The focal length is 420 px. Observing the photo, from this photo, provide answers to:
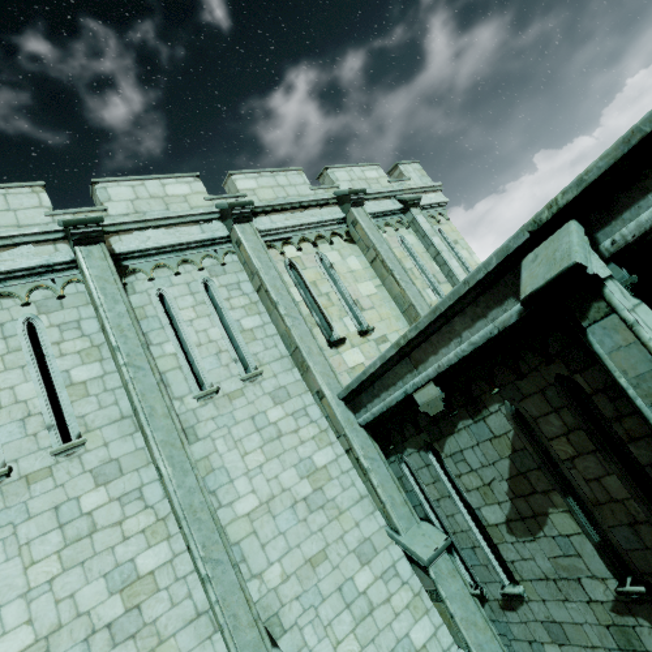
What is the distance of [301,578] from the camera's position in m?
7.20

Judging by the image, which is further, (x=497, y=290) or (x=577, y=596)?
(x=577, y=596)

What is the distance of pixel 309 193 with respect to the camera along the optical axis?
11941 mm

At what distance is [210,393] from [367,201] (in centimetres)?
775

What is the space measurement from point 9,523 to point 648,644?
8.56m

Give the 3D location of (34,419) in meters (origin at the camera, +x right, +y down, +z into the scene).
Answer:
(-4.61, 1.44, 7.08)

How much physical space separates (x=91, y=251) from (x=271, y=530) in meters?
6.10

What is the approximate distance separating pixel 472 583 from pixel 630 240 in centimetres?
659

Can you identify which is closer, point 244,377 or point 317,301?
point 244,377

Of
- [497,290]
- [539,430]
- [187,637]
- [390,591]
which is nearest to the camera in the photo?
[497,290]

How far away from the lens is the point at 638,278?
391cm

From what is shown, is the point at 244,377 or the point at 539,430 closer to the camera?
the point at 539,430

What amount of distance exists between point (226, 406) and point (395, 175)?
10589 mm

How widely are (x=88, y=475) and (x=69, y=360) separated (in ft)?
6.61

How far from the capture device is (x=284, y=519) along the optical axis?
24.9 ft

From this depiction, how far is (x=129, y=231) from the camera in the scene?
29.8 feet

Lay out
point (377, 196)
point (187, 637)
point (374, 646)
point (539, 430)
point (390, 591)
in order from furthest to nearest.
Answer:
point (377, 196)
point (390, 591)
point (374, 646)
point (187, 637)
point (539, 430)

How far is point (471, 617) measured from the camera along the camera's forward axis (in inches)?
288

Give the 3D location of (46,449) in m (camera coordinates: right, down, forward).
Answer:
(-4.33, 1.88, 6.96)

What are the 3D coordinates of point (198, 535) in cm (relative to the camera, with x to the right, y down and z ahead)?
(-189, 311, 667)

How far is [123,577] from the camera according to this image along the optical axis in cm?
646

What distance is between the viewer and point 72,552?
6.43 meters

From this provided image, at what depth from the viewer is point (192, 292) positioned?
363 inches
